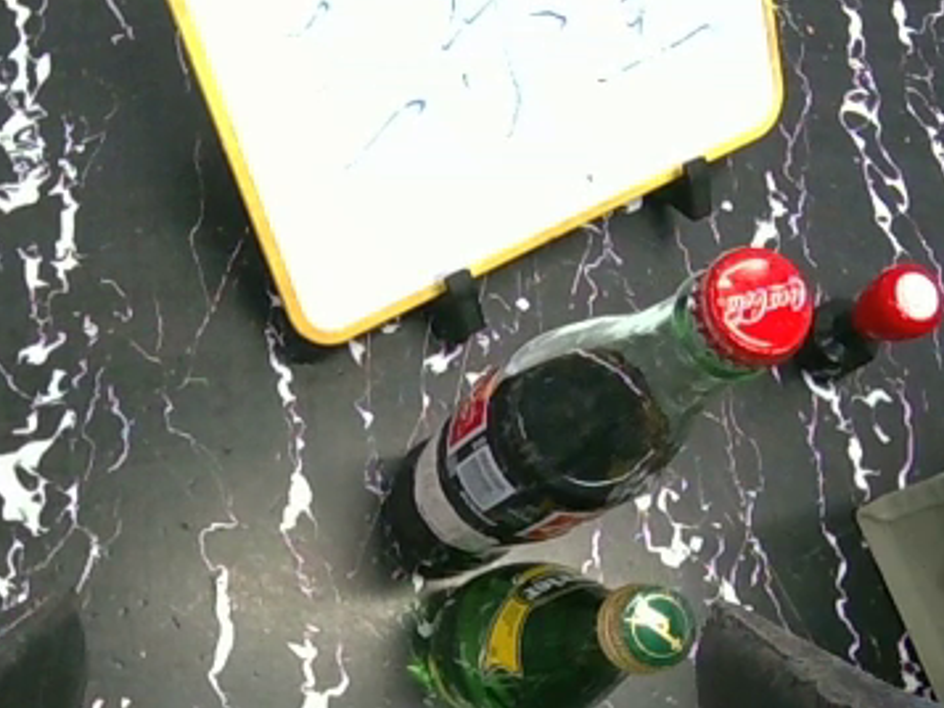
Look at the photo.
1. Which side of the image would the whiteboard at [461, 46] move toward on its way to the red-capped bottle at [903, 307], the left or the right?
right
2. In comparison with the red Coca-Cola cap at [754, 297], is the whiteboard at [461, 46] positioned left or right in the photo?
left
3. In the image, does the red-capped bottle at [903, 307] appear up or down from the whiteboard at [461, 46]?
down
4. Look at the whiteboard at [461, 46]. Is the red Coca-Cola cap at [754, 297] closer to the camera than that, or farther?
closer
